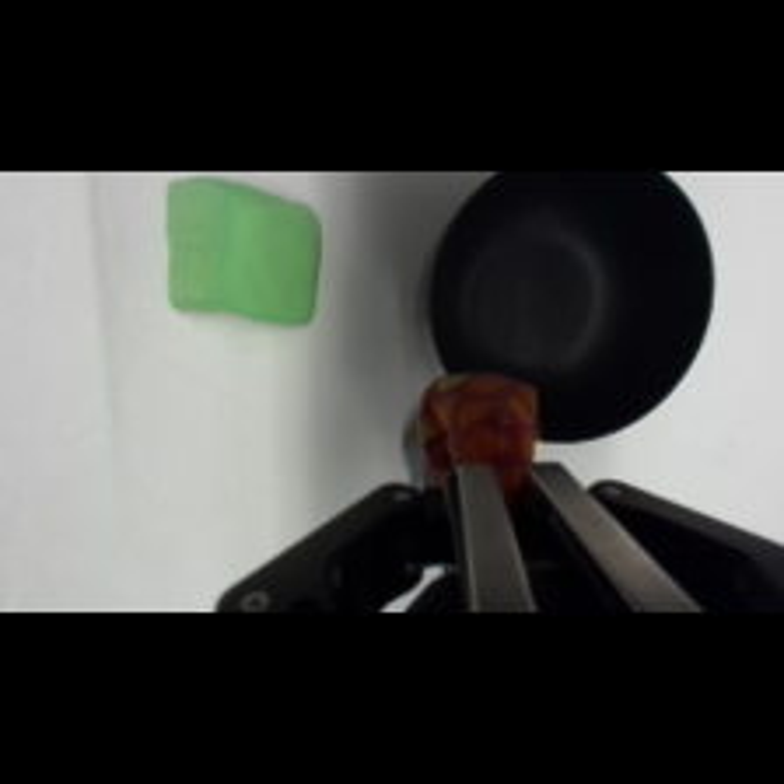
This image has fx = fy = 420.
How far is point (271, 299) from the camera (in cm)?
27.3
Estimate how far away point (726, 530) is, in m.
0.092
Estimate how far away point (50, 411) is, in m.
0.307
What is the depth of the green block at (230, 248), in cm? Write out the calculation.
Real span ≈ 9.4 cm
Edges: (169, 240), (315, 260)
Span in the image = √((315 − 169)² + (260 − 240)²) = 147 px
Depth = focal length × real span ÷ span in the image = 420 × 9.4 ÷ 147 = 26.9 cm
